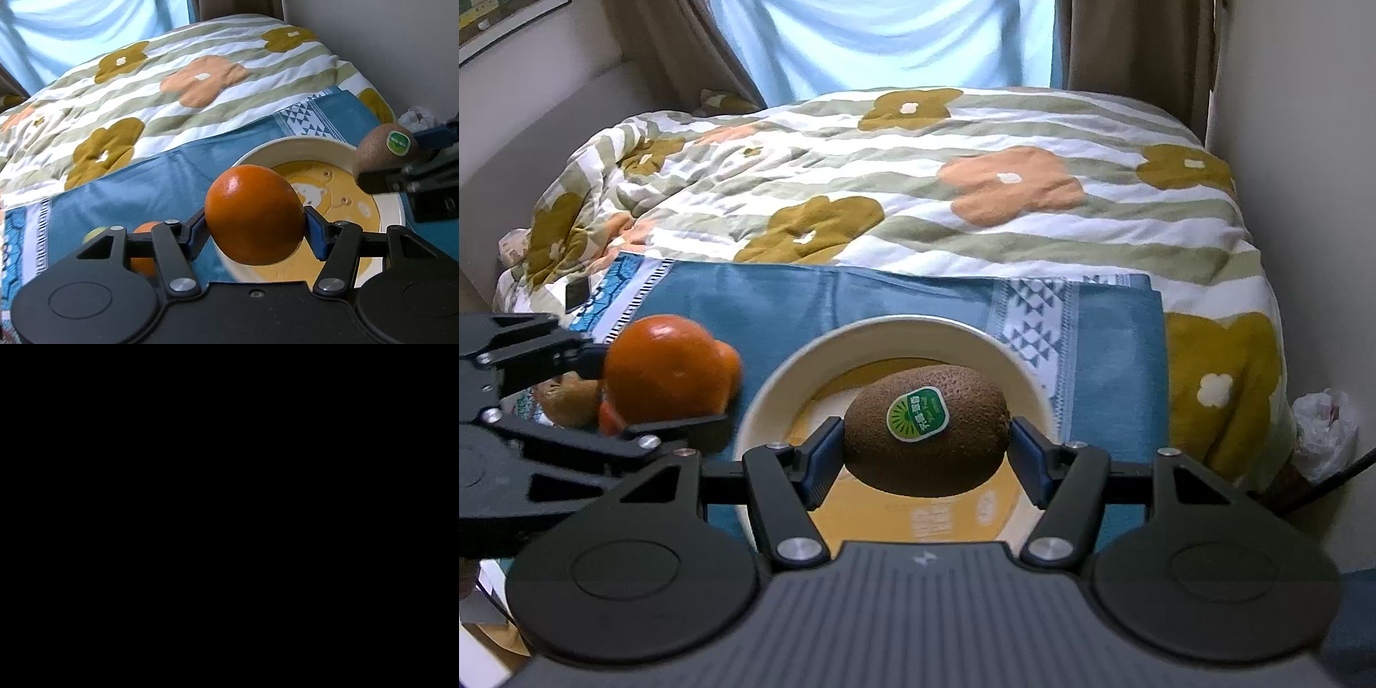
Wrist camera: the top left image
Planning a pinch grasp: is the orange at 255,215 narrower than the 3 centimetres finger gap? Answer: No
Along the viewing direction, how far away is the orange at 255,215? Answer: 4.4 inches or so.
